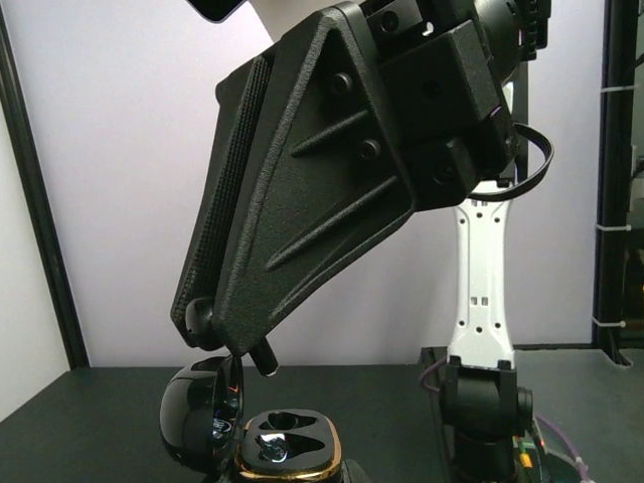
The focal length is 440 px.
Q: From the camera's viewpoint, is pixel (443, 463) closer in than pixel (557, 51)?
A: yes
Q: Please report the distance between the lens and pixel (515, 244). Give it in centimetres. Reply in plain English.
A: From where the picture was taken, pixel (515, 244) is about 74.7 centimetres away.
Q: So how far away from us is pixel (160, 446) in this picture, in centimetres? Reply in plain English.
A: The z-distance from the camera to pixel (160, 446) is 60.5 centimetres.
Q: Quick one: depth of pixel (333, 282), in centimetres? Reply in plain English.
A: Measured from the camera, pixel (333, 282) is 80.0 centimetres away.
Q: How far away does pixel (68, 62) sit from the point where this was shot, in centimetres? Reply in plain English.
A: As far as I can tell, pixel (68, 62) is 77.0 centimetres from the camera.
Q: Are the camera and pixel (366, 408) less than 90 centimetres apart?
A: yes
Q: What distance separates pixel (515, 244) from pixel (366, 408), in centimetres? Reply in plain English.
A: Measured point to point, pixel (515, 244) and pixel (366, 408) are 36.3 centimetres apart.
Q: how far is it pixel (160, 446) to pixel (333, 282)
Give it in centimetres. Reply in plain English.
A: From pixel (160, 446) to pixel (333, 282) it is 38.6 centimetres.
